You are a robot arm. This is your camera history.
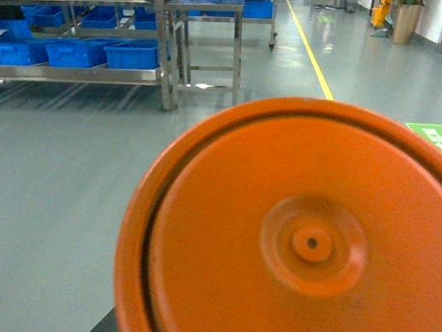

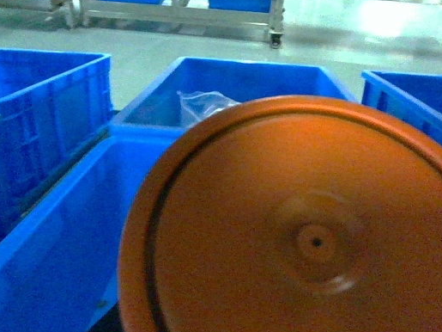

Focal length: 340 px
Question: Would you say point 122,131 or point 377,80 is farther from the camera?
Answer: Point 377,80.

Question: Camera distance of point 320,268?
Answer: 9.5 centimetres.

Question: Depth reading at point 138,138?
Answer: 39.5 centimetres.

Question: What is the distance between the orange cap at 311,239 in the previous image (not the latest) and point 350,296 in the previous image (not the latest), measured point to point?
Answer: 1.5 centimetres.

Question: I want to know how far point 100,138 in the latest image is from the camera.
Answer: 79.6 centimetres.

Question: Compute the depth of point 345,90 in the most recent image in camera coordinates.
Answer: 62.2 centimetres.

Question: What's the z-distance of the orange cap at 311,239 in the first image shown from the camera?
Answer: 8.5 centimetres.

